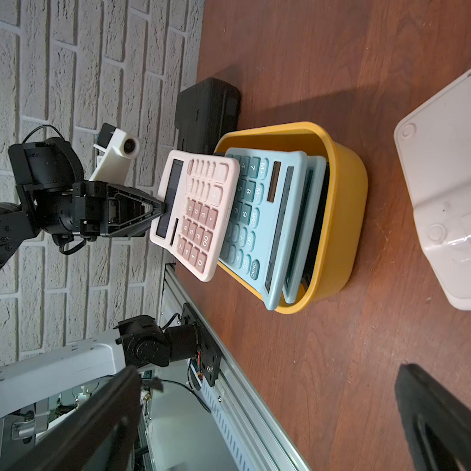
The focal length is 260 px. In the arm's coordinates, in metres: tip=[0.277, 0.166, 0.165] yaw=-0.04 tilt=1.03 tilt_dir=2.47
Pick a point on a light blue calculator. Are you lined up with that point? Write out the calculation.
Light blue calculator: pixel (257, 246)
Spot straight below the gripper: (452, 318)
Offset right in the image ≈ -0.124 m
Offset up in the image ≈ 0.048 m
Image right, in the arm's axes = (cos(yaw), sin(yaw)) = (cos(-0.04), sin(-0.04)) = (0.999, -0.040)
Image up, in the arm's axes = (-sin(yaw), cos(yaw)) = (0.040, 0.999)
Move = offset right × image right + offset up × image up = -0.124 × (0.999, -0.040) + 0.048 × (0.040, 0.999) = (-0.122, 0.053) m
Goal = tip + move = (0.277, 0.166) + (-0.122, 0.053) = (0.155, 0.219) m
Length of the move = √((-0.122)² + 0.053²) = 0.133 m
Lined up (within 0.02 m)? 0.133 ≥ 0.02, so no
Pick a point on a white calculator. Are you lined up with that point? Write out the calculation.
White calculator: pixel (199, 179)
Spot straight below the gripper: (452, 318)
Offset right in the image ≈ -0.198 m
Offset up in the image ≈ 0.116 m
Image right, in the arm's axes = (cos(yaw), sin(yaw)) = (cos(-0.04), sin(-0.04)) = (0.999, -0.040)
Image up, in the arm's axes = (-sin(yaw), cos(yaw)) = (0.040, 0.999)
Move = offset right × image right + offset up × image up = -0.198 × (0.999, -0.040) + 0.116 × (0.040, 0.999) = (-0.193, 0.124) m
Goal = tip + move = (0.277, 0.166) + (-0.193, 0.124) = (0.084, 0.290) m
Length of the move = √((-0.193)² + 0.124²) = 0.229 m
Lined up (within 0.02 m)? 0.229 ≥ 0.02, so no
